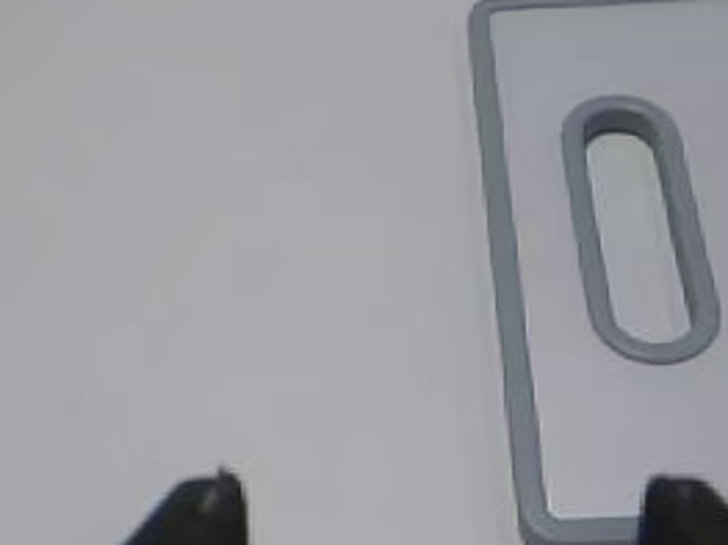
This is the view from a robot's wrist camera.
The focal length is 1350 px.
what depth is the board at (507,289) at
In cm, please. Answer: Somewhere near 43.1 cm.
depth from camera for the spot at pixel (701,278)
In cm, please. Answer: 42.4 cm from the camera.
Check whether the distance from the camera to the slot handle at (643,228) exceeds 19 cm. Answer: yes
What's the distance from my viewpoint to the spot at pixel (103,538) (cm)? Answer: Its depth is about 39.1 cm.
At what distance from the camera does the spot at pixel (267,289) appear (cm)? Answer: Estimated at 44.2 cm.
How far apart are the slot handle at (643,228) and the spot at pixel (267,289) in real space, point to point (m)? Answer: approx 0.125 m
